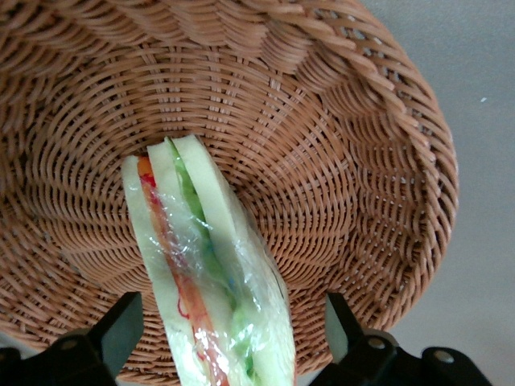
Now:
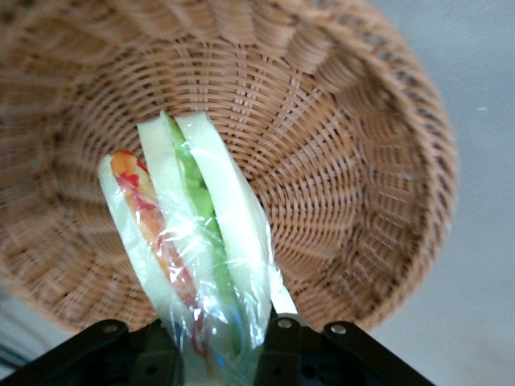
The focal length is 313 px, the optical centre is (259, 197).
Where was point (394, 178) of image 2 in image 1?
[390, 181]
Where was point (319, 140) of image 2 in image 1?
[306, 145]
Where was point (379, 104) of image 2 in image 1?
[368, 104]
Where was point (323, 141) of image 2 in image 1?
[311, 145]
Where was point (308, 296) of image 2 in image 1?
[306, 305]
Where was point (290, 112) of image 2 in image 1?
[272, 116]
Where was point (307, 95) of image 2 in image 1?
[289, 97]
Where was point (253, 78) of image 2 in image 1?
[229, 82]
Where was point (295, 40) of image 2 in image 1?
[269, 39]
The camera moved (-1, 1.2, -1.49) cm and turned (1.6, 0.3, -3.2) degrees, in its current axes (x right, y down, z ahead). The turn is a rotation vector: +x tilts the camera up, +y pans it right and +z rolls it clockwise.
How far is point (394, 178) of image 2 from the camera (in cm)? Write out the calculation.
Match in image 1: (390, 181)
Lens distortion: small
Without the rotation = (390, 181) rotated by (-1.6, -0.3, 3.2) degrees = (388, 197)
Shift in y = 197 − 178 = 19 px
Pixels from centre = 197 − 197 = 0 px
Depth = (focal length × move down − pixels from centre × move ahead) / shift = (313 × 1.2 − 0 × (-1.49)) / 19 = (375.6 − 0) / 19 = 375.6 / 19 = 19.8 cm
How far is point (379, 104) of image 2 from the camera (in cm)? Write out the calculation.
Match in image 1: (368, 104)
Lens distortion: small
Without the rotation = (368, 104) rotated by (-1.6, -0.3, 3.2) degrees = (370, 120)
Shift in y = 120 − 104 = 16 px
Pixels from centre = 120 − 197 = -77 px
Depth = (focal length × move down − pixels from centre × move ahead) / shift = (313 × 1.2 − (-77) × (-1.49)) / 16 = (375.6 − 114.73) / 16 = 260.87 / 16 = 16.3 cm
